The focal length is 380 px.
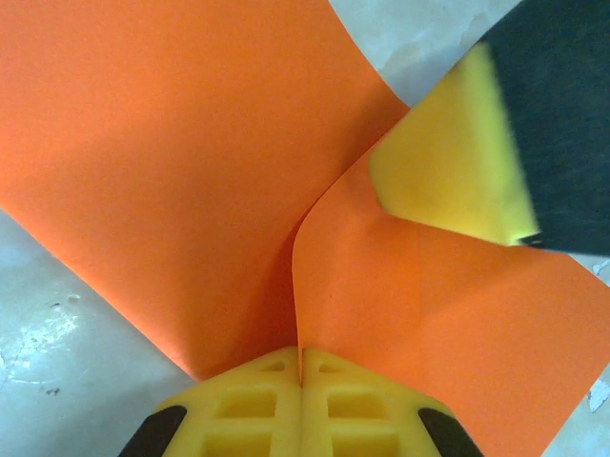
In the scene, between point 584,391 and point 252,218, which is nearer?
point 252,218

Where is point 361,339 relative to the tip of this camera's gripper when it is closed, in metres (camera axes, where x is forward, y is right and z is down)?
(0.007, 0.016, -0.005)

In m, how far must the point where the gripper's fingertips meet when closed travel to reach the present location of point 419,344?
0.037

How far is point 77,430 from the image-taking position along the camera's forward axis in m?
0.077

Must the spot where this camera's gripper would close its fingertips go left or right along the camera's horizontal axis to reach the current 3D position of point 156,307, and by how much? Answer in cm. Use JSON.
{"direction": "left", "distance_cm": 3.3}

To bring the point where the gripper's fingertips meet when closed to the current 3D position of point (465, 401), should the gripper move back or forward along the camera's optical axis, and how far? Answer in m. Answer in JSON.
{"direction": "forward", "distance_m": 0.019}

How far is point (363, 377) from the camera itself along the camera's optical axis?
7.5 cm

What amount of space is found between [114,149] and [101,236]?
1.9cm

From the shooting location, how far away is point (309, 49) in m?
0.104

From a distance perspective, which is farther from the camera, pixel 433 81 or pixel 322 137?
pixel 433 81

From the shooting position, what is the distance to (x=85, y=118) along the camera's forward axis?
8.0 cm

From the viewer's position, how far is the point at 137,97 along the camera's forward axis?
85mm

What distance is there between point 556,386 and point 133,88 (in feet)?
0.517

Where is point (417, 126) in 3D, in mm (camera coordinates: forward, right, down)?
(74, 24, -21)

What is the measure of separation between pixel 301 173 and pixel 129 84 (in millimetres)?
46

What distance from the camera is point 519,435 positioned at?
11.9 centimetres

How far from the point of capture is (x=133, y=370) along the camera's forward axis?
82 mm

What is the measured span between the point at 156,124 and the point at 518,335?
12.6cm

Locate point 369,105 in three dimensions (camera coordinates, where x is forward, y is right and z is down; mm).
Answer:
(110, 21, -37)

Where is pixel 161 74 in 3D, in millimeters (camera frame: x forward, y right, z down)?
(87, -32, -37)

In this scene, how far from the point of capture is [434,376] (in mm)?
109

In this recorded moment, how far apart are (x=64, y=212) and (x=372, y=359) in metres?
0.082

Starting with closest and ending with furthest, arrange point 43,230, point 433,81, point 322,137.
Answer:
point 43,230 < point 322,137 < point 433,81

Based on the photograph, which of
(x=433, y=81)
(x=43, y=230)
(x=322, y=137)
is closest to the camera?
(x=43, y=230)

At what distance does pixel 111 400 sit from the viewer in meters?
0.080

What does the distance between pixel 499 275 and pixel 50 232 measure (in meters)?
0.124

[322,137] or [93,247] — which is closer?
[93,247]
